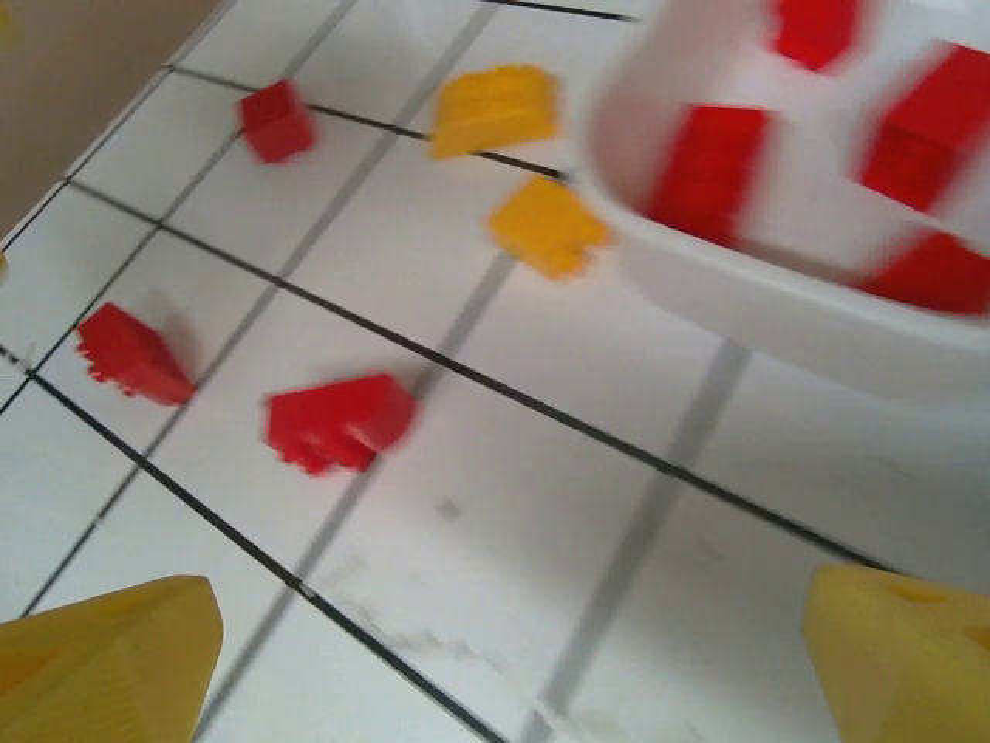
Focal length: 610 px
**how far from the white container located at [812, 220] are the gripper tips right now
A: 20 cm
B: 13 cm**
A

